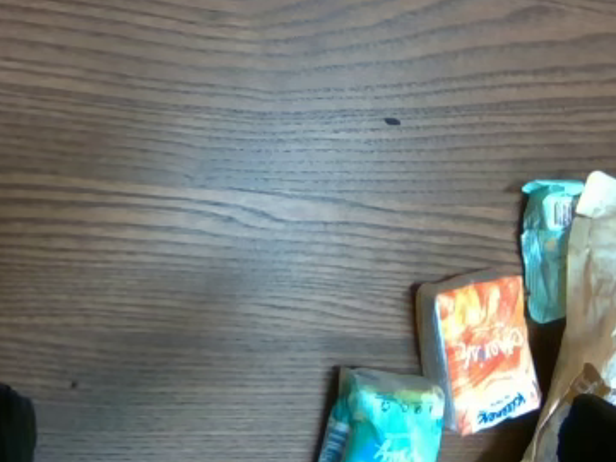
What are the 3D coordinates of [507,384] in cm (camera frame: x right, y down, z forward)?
(10.2, 7.8, 28.7)

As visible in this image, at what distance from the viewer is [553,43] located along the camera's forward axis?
0.319 m

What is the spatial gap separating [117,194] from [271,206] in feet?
0.243

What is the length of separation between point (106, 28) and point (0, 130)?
0.222 ft

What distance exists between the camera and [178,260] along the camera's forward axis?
268 millimetres

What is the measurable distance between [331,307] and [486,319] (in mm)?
79

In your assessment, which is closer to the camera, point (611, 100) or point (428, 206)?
point (428, 206)

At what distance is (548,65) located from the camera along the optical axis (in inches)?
12.53

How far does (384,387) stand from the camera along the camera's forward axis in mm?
268

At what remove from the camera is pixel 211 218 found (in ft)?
0.890

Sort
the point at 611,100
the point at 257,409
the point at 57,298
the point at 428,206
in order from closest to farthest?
1. the point at 57,298
2. the point at 257,409
3. the point at 428,206
4. the point at 611,100

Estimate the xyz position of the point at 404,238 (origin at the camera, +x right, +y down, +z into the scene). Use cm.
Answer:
(5.1, 0.4, 29.8)

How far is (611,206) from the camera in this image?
292mm

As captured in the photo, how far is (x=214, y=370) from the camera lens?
274 mm

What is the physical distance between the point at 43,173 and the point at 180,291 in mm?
83

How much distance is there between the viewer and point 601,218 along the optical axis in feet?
0.949

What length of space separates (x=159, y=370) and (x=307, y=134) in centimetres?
13.7

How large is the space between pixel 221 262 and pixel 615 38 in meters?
0.266

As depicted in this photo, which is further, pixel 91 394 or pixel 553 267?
pixel 553 267

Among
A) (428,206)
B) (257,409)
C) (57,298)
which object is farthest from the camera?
(428,206)

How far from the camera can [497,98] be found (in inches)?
12.22

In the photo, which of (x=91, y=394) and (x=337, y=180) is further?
(x=337, y=180)

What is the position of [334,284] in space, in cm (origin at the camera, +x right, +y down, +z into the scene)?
(1.3, 2.8, 28.9)
